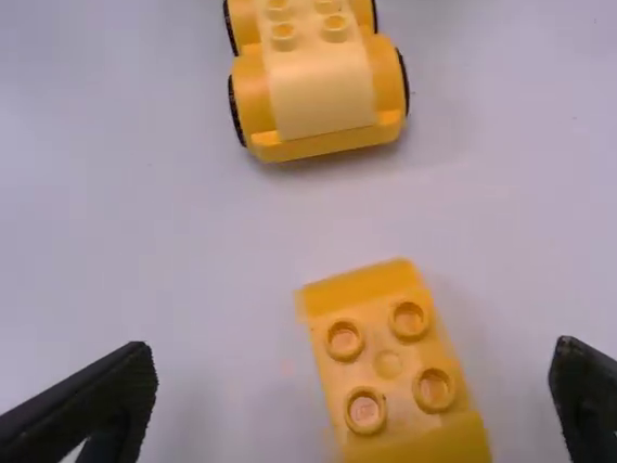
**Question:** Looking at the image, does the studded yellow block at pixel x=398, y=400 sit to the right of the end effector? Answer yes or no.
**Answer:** yes

